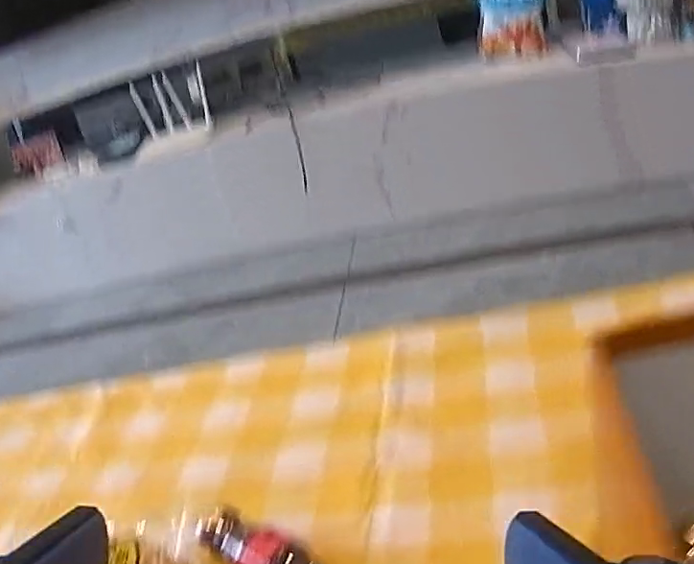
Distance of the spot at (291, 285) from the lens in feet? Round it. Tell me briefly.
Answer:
5 feet.
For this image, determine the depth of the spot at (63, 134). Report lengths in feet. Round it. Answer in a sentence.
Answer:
Its depth is about 6 feet.
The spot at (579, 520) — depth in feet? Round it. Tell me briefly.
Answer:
About 1 foot.
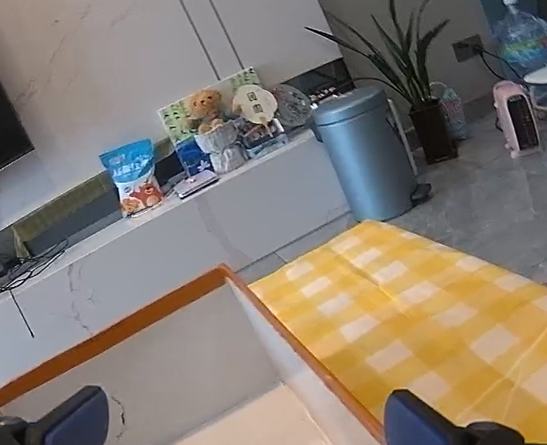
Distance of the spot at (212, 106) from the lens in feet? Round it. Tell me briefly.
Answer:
6 feet.
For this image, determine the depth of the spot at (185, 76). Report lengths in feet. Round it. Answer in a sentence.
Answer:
Its depth is about 6 feet.
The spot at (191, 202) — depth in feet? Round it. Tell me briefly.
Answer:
About 6 feet.
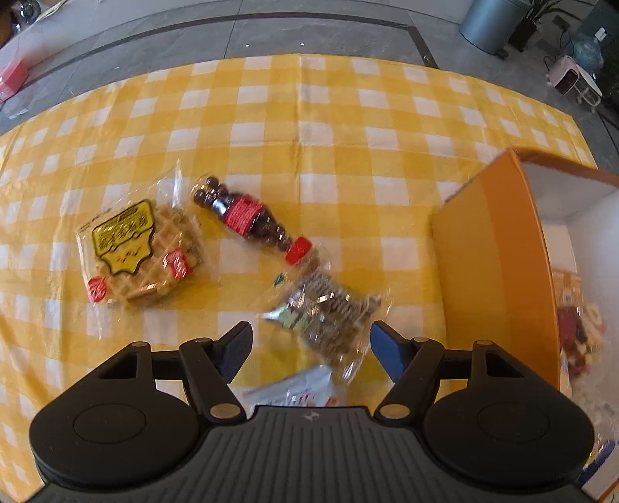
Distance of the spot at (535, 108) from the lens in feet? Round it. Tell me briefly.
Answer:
1 foot.
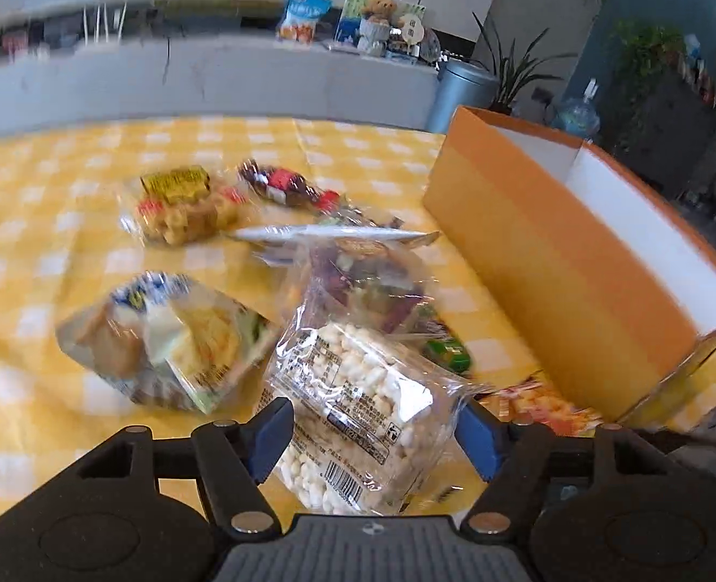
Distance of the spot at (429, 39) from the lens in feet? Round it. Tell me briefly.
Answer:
5 feet.
